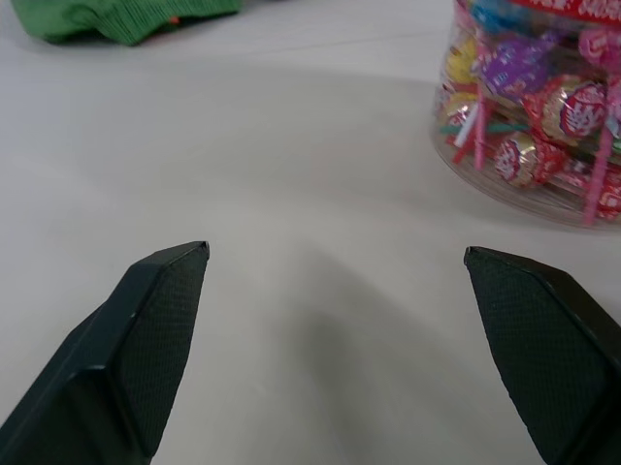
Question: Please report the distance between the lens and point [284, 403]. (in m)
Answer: about 0.114m

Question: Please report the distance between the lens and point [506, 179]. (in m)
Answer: about 0.177m

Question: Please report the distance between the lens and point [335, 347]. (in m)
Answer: about 0.127m

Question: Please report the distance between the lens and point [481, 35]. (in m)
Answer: about 0.160m

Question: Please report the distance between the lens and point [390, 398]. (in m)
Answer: about 0.113m

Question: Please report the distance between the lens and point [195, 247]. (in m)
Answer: about 0.093m

